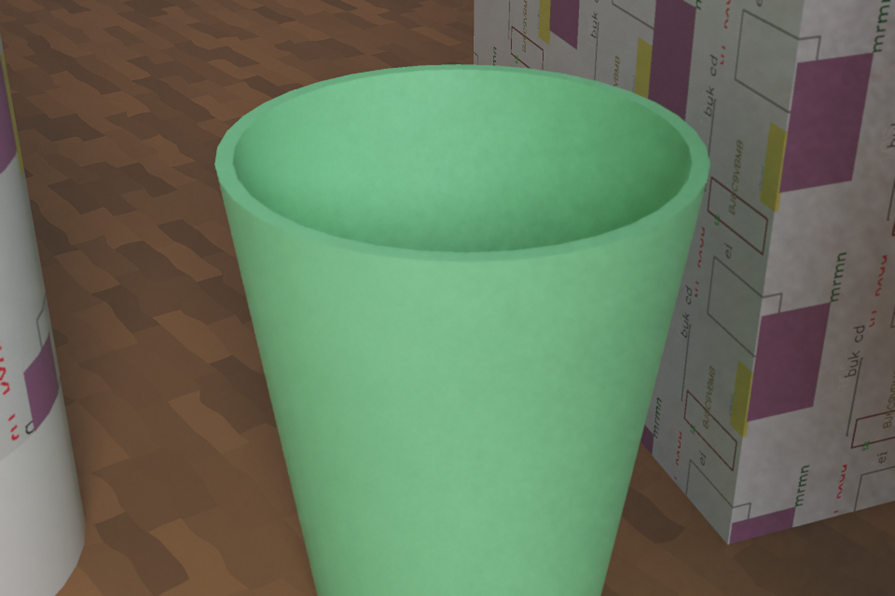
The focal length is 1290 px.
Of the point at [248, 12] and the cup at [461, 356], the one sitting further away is the point at [248, 12].
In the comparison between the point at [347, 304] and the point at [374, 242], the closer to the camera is the point at [347, 304].
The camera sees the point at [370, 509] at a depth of 22.6 centimeters.
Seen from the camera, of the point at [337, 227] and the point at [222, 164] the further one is the point at [337, 227].
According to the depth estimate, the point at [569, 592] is 24.4 centimeters from the camera.
